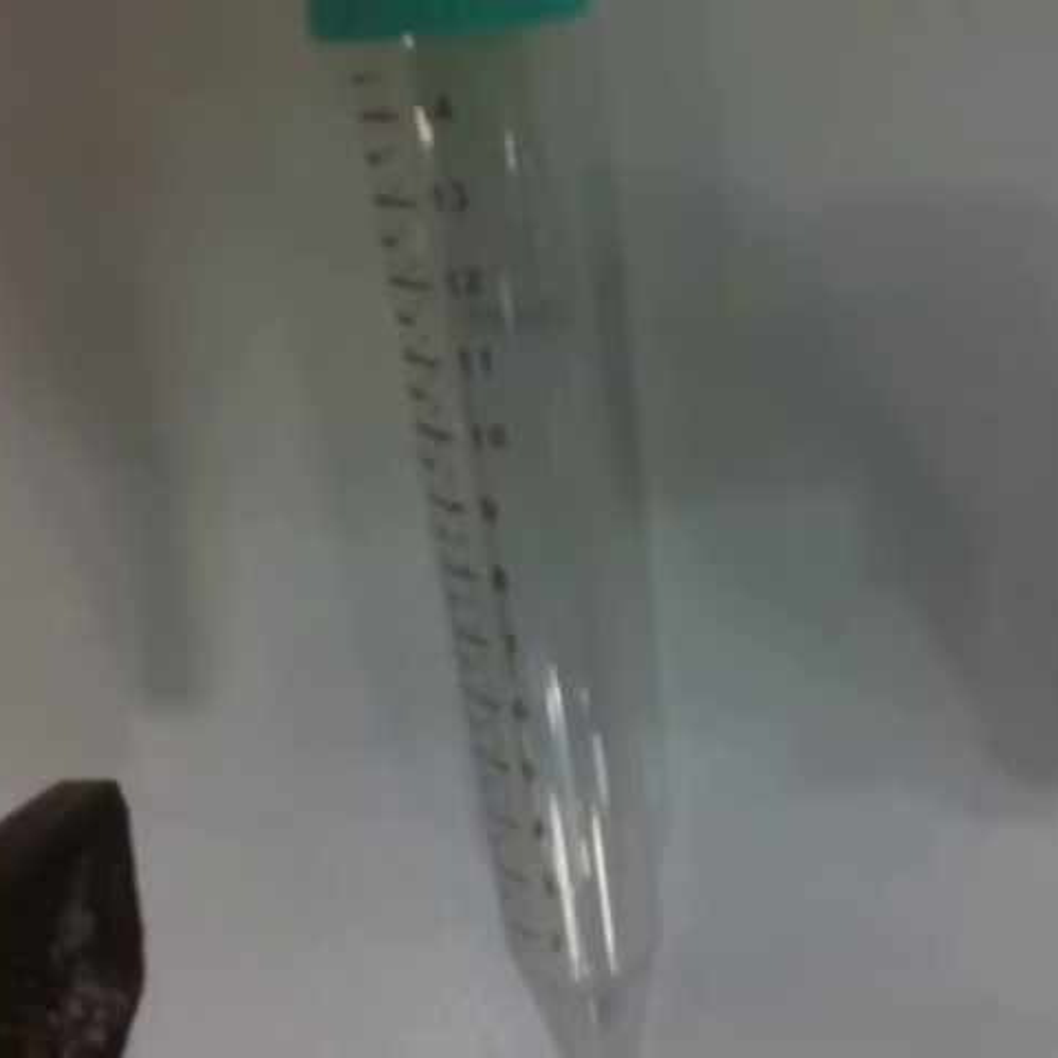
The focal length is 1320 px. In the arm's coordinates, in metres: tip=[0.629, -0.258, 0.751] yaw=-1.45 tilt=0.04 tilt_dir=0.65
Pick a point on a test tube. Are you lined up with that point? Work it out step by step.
Test tube: pixel (523, 439)
Spot straight below the gripper: (617, 750)
Gap right in the image ≈ -0.010 m
Gap up in the image ≈ 0.034 m
Image right, in the arm's axes = (cos(yaw), sin(yaw)) = (cos(-1.45), sin(-1.45)) = (0.121, -0.993)
Image up, in the arm's axes = (-sin(yaw), cos(yaw)) = (0.993, 0.121)
Move = gap right · image right + gap up · image up = -0.010 · (0.121, -0.993) + 0.034 · (0.993, 0.121) = (0.033, 0.014) m
Goal = tip + move = (0.629, -0.258) + (0.033, 0.014) = (0.662, -0.244) m
Distance to move = √(0.033² + 0.014²) = 0.036 m
Lined up (within 0.02 m)? 0.036 ≥ 0.02, so no
